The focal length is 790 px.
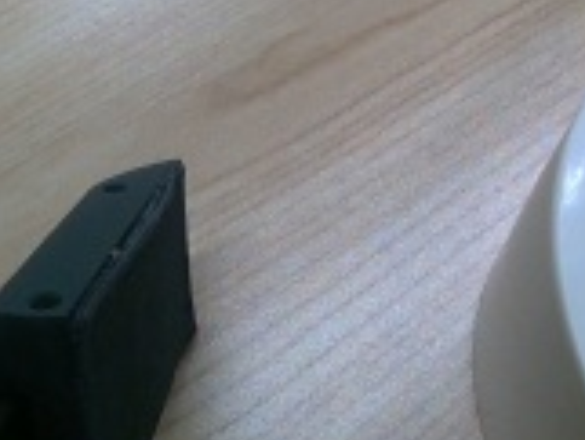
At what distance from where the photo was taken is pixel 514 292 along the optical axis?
0.08 m

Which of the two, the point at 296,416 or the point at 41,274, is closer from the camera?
the point at 41,274

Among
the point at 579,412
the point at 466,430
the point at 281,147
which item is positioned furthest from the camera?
the point at 281,147

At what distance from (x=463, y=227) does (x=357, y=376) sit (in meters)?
0.03

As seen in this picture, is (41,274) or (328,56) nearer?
(41,274)

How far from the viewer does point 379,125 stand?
12.1 cm

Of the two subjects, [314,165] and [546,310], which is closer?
[546,310]

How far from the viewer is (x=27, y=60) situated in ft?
0.42

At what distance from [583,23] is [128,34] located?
0.08 meters

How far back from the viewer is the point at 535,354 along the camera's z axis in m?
0.07

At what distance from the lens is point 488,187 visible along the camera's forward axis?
0.12 metres

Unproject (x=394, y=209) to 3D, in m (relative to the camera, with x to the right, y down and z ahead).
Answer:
(0.015, -0.002, 0.114)

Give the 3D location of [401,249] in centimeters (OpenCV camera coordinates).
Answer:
(1.6, 0.4, 11.2)

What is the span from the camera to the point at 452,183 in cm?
11.6

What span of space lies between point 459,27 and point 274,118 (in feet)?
0.12

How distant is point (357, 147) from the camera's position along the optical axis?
0.12 metres

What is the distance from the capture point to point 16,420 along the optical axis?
0.210 ft

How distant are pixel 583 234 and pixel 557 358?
1.1 centimetres

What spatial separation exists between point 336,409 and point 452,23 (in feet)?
0.22

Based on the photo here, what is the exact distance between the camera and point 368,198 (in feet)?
0.38

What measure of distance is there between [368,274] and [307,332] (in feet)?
0.04

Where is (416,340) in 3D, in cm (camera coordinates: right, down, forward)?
(1.7, 1.6, 10.5)

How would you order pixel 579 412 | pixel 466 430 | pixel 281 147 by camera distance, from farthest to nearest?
pixel 281 147 > pixel 466 430 > pixel 579 412
